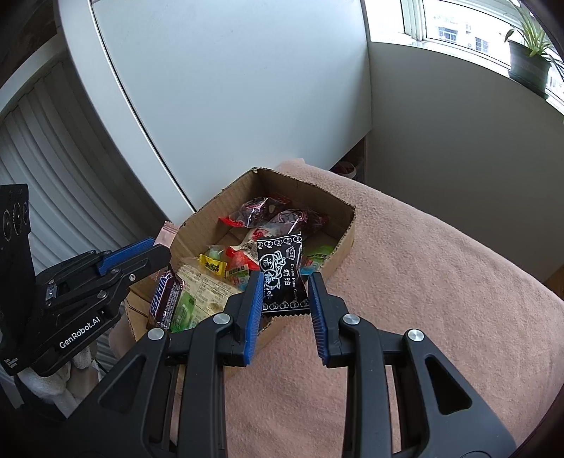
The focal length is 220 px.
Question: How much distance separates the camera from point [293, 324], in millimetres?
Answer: 207mm, roughly.

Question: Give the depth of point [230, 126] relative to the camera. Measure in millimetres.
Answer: Roughly 295mm from the viewpoint.

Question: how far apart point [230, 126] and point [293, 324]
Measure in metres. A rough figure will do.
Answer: I'd say 0.28m.

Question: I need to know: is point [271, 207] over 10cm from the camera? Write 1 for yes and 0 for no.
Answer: 1

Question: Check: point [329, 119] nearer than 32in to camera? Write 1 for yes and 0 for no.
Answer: 1

